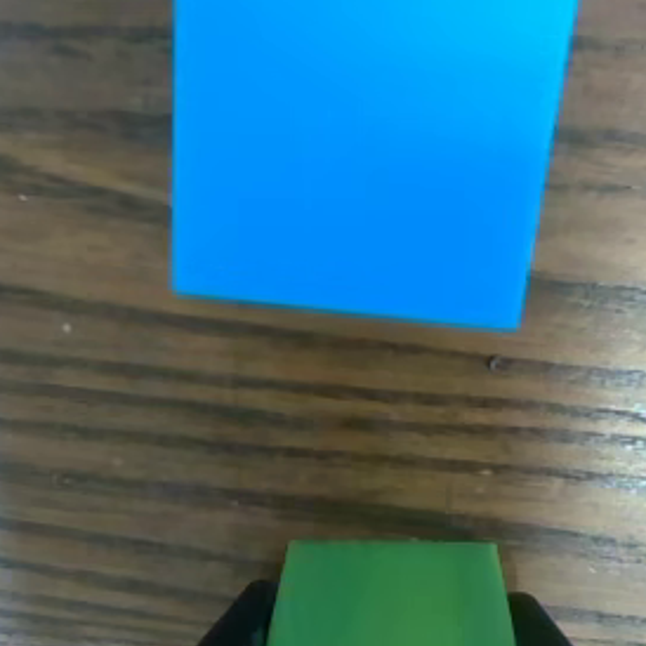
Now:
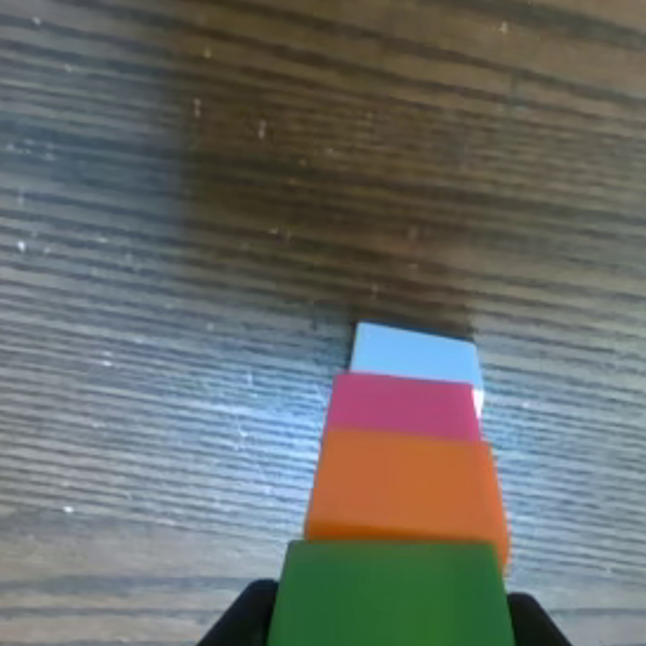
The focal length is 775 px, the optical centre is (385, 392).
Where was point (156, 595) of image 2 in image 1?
out of view
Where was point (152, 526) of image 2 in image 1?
out of view
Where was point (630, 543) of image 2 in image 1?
out of view
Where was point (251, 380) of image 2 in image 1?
out of view
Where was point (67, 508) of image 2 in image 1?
out of view
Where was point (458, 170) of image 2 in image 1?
out of view
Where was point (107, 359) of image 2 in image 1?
out of view
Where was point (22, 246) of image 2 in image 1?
out of view
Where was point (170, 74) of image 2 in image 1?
out of view
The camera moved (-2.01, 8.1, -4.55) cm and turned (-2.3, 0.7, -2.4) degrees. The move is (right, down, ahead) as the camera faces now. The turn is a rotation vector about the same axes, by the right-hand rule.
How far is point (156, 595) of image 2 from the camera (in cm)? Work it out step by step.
In image 1: out of view, so can't triangulate
Depth: about 19.6 cm
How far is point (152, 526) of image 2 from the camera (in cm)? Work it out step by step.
In image 1: out of view, so can't triangulate
Depth: about 18.7 cm
